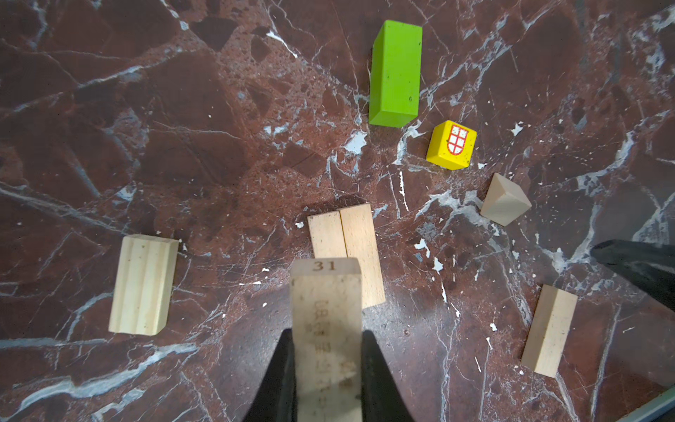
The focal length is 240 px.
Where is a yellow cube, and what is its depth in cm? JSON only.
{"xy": [453, 138], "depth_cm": 19.2}
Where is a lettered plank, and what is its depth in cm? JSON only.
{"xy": [324, 280], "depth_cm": 8.0}
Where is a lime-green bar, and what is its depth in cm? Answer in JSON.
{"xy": [397, 47], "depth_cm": 17.2}
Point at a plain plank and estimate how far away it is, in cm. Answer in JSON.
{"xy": [542, 353], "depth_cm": 21.9}
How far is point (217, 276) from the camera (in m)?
0.181
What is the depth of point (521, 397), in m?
0.234
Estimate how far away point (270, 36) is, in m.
0.184
